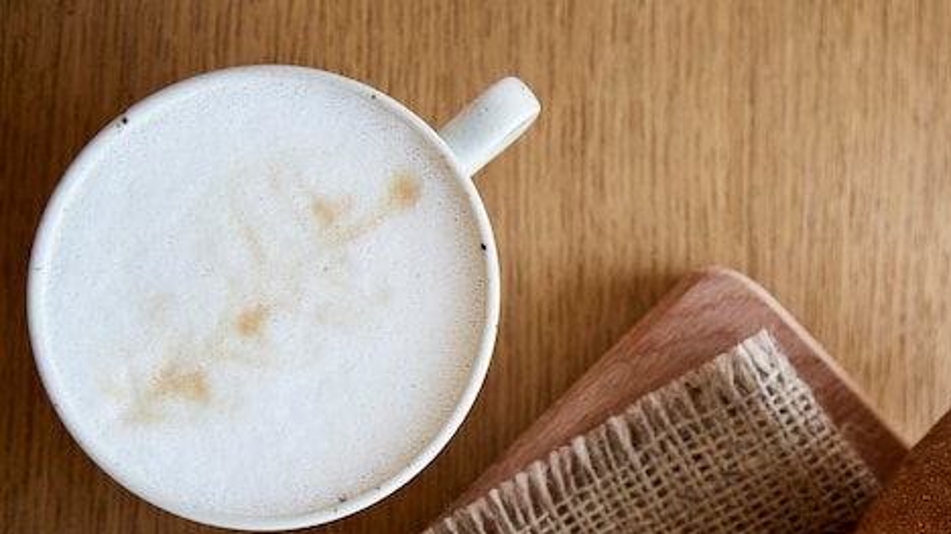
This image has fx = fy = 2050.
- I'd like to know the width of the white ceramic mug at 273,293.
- It's about 98 millimetres across.
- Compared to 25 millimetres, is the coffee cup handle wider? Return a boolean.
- false
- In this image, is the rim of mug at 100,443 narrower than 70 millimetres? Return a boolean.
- false
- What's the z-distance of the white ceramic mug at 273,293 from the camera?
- It's roughly 435 millimetres from the lens.
